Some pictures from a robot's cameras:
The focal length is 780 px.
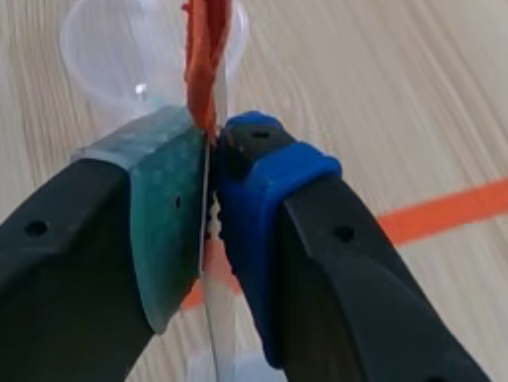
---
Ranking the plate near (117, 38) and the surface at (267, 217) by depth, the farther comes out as the plate near (117, 38).
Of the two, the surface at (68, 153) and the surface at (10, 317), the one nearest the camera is the surface at (10, 317).
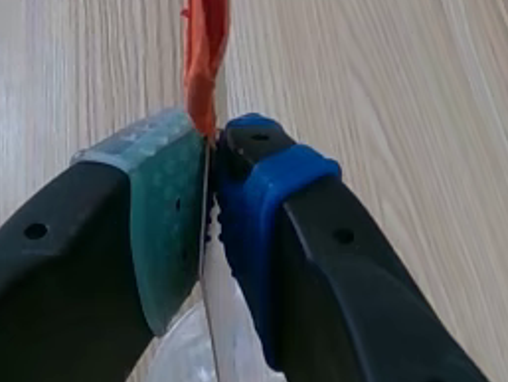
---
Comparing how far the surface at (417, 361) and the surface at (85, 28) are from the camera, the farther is the surface at (85, 28).
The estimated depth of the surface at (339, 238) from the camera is 9 cm.
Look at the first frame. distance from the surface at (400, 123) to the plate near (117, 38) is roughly 19 cm
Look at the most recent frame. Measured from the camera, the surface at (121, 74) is 45 cm away.
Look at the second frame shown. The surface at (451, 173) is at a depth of 41 cm.
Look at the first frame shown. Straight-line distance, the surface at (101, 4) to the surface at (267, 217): 45 cm.
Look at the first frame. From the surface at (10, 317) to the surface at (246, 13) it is 45 cm.
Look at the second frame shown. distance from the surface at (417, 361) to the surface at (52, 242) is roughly 4 cm
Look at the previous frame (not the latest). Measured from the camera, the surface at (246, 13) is 51 cm away.
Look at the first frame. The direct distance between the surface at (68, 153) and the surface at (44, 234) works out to 39 cm.
